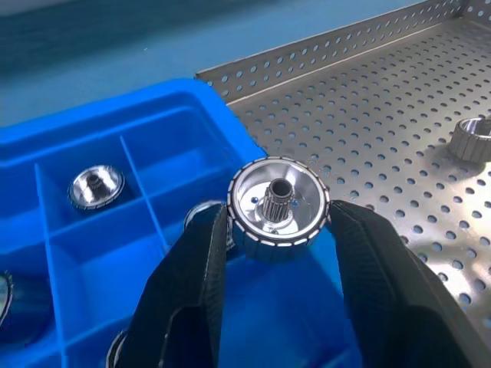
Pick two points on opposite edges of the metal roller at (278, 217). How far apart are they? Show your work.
Physical span ~ 4.0 cm
Endpoints: (278, 157), (278, 261)
Span in the image = 261 - 157 = 104 px
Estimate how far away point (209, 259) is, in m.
0.072
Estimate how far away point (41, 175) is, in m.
0.176
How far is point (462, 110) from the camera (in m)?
0.283
